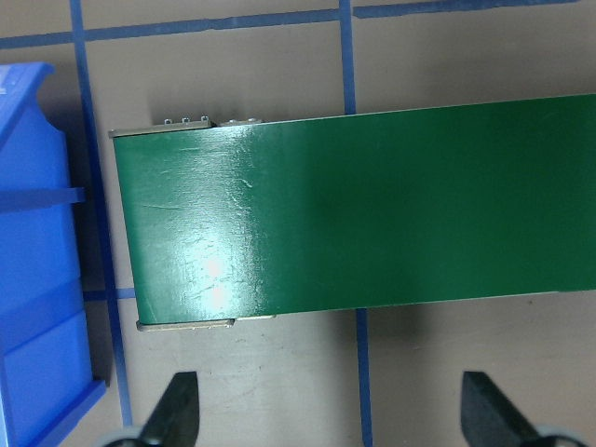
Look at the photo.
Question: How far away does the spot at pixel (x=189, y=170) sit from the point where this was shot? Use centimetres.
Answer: 33.3 cm

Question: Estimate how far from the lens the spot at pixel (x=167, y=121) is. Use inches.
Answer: 13.2 in

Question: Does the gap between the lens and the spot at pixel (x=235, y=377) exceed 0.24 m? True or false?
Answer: true

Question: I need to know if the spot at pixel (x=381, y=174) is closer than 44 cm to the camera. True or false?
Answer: true

